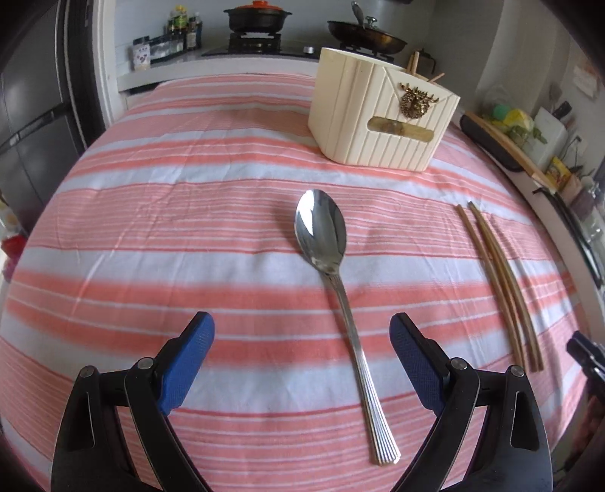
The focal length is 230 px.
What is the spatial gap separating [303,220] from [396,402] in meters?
0.143

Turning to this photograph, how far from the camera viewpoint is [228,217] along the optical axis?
181mm

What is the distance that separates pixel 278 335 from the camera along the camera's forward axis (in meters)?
0.134

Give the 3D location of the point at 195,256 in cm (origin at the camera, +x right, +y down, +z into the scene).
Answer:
(-7.6, 0.4, 15.7)

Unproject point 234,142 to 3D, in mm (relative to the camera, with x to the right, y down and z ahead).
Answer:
(-78, -129, 248)

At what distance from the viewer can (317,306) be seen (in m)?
0.149

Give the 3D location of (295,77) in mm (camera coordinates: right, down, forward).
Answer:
(-13, -458, 497)

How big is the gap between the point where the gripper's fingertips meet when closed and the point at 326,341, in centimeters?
2.7

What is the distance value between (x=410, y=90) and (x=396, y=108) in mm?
26

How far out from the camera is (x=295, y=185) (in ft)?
0.710

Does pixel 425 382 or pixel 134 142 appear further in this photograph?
pixel 134 142

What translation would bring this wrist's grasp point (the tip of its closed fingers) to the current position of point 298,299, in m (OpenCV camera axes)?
(-0.001, -0.003, 0.020)

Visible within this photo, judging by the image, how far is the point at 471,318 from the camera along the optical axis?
0.157 metres

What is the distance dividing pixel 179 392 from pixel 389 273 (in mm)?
160

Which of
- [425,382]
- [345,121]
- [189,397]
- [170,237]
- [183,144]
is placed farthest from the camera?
[183,144]

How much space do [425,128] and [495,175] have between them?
34.0 centimetres

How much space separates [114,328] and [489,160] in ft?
2.520

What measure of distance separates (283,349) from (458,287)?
16.2 centimetres

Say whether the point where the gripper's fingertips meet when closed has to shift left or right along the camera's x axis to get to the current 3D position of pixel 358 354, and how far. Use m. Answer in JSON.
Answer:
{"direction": "right", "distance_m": 0.036}

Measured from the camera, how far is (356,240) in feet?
0.616

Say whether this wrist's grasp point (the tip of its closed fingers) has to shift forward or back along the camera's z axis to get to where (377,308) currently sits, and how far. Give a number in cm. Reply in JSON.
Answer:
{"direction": "forward", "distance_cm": 2.4}

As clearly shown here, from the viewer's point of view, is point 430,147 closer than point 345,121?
No

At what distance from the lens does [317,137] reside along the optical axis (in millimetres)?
273

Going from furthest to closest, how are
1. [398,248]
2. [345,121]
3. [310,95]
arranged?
1. [310,95]
2. [345,121]
3. [398,248]

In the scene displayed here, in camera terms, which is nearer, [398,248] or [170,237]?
[170,237]

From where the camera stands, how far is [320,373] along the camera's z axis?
123mm

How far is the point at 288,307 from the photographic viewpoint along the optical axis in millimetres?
146
